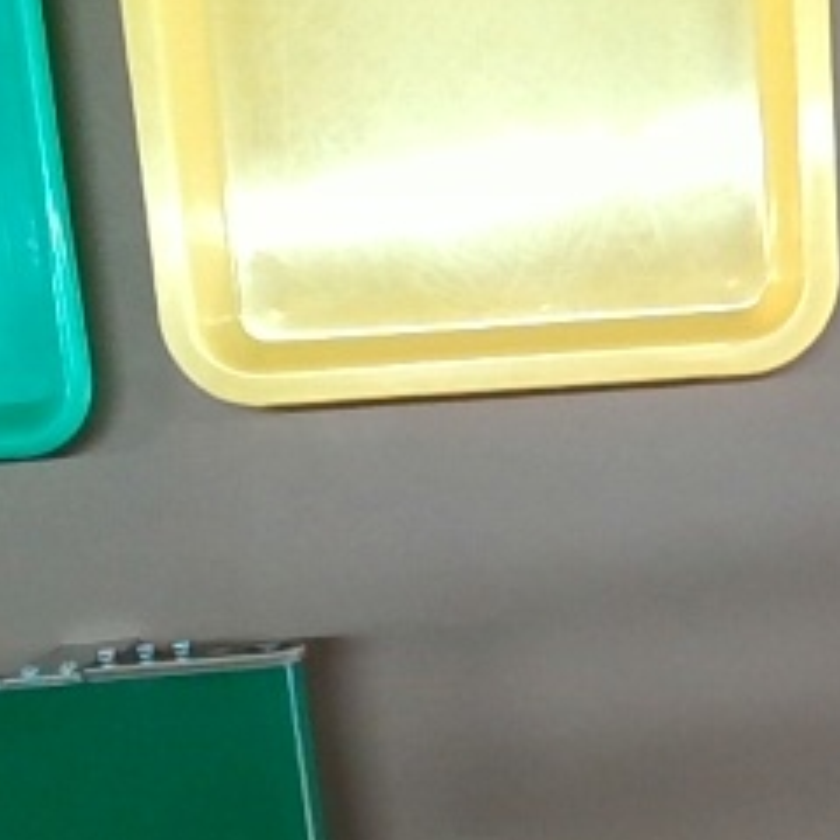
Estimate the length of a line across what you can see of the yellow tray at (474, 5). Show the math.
Real span ≈ 26.1 cm
Edge pixels: (136, 77), (828, 51)
Span in pixels = √((828 − 136)² + (77 − 51)²) = 692 px
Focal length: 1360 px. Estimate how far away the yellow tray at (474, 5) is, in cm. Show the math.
Depth = focal length × real span ÷ span in pixels = 1360 × 26.1 ÷ 692 = 51.3 cm
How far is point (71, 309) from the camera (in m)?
0.53
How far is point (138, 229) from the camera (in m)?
0.55
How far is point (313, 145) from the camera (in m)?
0.54
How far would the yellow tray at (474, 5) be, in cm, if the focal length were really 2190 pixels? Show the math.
Depth = focal length × real span ÷ span in pixels = 2190 × 26.1 ÷ 692 = 82.6 cm
